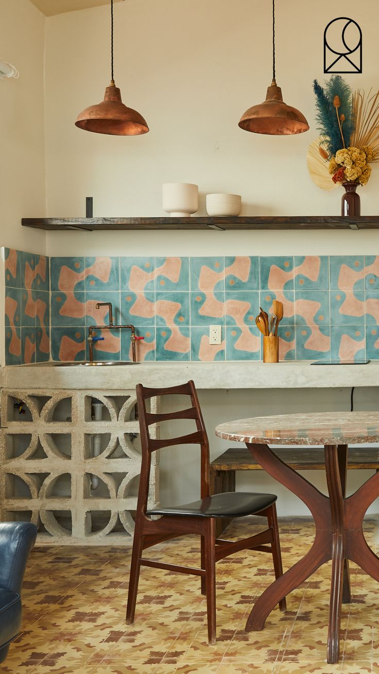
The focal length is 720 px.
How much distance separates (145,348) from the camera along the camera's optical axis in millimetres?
4621

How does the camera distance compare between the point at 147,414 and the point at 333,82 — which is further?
the point at 333,82

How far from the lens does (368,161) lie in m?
4.39

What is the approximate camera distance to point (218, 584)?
3314mm

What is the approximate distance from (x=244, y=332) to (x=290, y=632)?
2.15 metres

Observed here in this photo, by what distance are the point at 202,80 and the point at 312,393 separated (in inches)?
82.2

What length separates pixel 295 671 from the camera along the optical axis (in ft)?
7.94

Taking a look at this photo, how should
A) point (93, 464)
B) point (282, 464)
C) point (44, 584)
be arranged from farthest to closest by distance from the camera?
point (93, 464) → point (44, 584) → point (282, 464)

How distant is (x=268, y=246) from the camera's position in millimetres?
4566

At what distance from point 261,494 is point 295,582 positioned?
15.4 inches

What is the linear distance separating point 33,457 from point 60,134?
207 centimetres

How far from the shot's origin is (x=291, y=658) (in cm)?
252

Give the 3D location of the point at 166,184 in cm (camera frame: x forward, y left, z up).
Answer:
(439, 14, 93)

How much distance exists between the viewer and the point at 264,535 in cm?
293

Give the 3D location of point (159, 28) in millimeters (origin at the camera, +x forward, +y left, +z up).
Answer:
(4586, 188, 1956)

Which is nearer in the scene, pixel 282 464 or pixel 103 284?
pixel 282 464

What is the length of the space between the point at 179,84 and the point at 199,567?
2.93 m

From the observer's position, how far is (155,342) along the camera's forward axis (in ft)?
15.1

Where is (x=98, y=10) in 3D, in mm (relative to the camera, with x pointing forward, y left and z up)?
(4609, 583, 2085)

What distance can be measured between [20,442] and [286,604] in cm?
208

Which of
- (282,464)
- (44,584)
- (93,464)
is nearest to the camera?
(282,464)

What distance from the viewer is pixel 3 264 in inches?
159

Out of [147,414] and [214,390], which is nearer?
[147,414]
